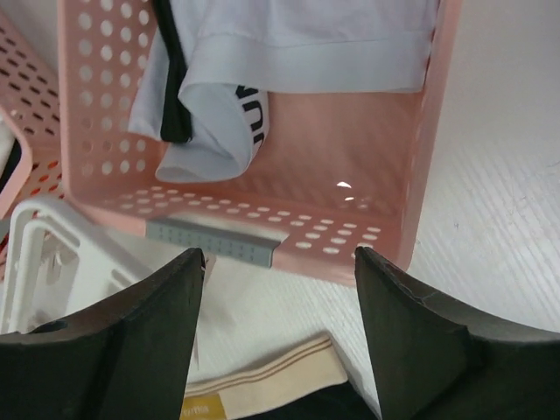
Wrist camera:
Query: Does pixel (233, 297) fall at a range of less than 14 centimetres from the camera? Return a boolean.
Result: false
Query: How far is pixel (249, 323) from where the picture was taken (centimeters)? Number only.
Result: 29.9
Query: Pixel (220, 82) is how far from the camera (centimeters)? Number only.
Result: 24.1
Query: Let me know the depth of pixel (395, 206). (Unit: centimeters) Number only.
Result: 24.3
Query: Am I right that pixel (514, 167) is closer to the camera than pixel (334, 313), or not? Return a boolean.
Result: true
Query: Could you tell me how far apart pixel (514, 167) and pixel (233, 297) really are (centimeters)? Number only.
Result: 21.4
